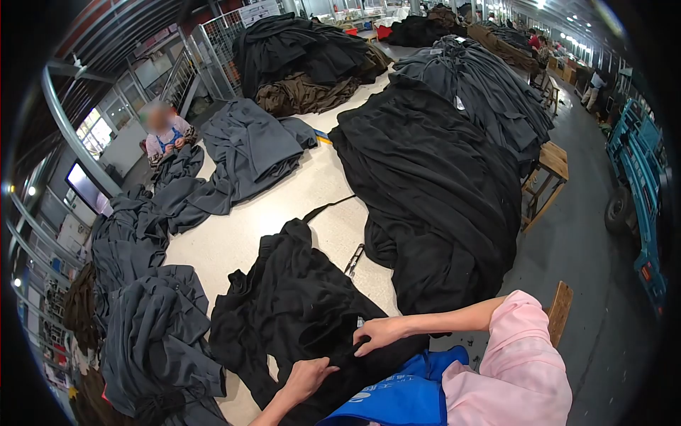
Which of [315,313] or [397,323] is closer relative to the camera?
[397,323]

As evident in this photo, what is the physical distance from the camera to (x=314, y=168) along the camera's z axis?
2.828 ft

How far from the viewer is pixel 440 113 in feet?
2.065

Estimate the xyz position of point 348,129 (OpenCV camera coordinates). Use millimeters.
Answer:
(26, -288, 633)

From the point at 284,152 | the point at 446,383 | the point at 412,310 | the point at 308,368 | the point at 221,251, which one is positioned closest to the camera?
the point at 446,383

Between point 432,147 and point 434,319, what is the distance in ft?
1.594

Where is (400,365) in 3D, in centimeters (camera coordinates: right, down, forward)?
(13.7, 32.5, 40.9)

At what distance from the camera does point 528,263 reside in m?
1.075

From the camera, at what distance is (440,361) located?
0.377 meters

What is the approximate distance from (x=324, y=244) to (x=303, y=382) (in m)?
0.421

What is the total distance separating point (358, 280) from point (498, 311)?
38.1 cm

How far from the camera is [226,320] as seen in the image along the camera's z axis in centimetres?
51.4

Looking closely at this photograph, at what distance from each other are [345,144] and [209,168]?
2.570 feet

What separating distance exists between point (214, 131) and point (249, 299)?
111.2 cm

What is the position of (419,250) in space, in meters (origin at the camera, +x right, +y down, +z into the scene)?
(0.190, 0.067, 0.498)

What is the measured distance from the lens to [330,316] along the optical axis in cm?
47.3

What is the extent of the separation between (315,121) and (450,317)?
1.069 meters

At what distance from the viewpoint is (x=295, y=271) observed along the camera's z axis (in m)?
0.568

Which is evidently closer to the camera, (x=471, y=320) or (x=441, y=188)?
(x=471, y=320)

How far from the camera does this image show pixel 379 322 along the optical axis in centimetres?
34.3

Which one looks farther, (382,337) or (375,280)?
(375,280)

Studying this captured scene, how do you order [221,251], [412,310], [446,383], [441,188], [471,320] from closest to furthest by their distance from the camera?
1. [446,383]
2. [471,320]
3. [412,310]
4. [441,188]
5. [221,251]

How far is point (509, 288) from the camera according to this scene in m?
1.057
